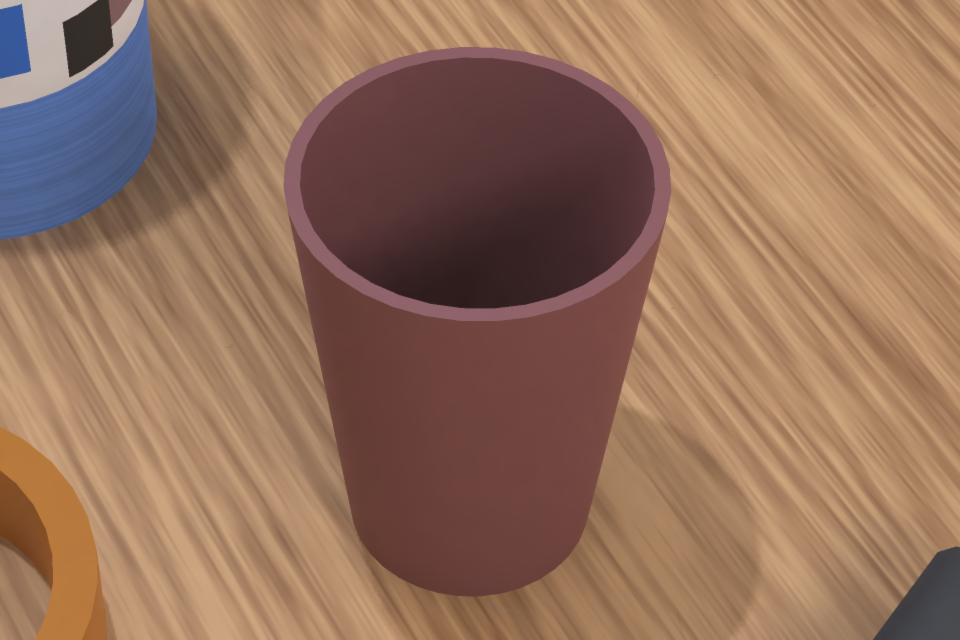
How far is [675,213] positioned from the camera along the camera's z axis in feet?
2.085

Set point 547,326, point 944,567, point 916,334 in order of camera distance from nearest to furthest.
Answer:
point 547,326 → point 944,567 → point 916,334

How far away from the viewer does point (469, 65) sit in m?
0.531

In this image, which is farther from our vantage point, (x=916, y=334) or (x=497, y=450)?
(x=916, y=334)

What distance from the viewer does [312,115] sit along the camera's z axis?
51.9 cm

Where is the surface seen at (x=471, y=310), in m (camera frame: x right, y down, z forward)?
(-0.001, -0.002, 0.486)

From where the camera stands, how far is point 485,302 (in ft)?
1.871

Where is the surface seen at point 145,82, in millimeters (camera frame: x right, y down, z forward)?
(-76, -54, 633)

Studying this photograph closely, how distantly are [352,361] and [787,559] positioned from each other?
0.113 m

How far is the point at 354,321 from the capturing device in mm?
498

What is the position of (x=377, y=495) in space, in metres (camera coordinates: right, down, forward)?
(-0.020, 0.034, 0.544)

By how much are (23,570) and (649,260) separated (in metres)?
0.151

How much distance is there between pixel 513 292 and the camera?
0.567 metres

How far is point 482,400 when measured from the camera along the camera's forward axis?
0.505 metres

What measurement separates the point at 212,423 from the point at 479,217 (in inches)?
3.12

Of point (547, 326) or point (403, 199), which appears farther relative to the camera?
point (403, 199)

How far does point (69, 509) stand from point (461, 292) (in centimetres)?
9.1

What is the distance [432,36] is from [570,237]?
13.8 centimetres

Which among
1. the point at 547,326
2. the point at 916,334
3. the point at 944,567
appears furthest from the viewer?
the point at 916,334

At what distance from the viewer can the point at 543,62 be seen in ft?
1.737

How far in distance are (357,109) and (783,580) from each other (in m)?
0.132

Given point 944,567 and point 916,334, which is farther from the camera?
point 916,334

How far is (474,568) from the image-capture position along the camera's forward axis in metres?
0.553
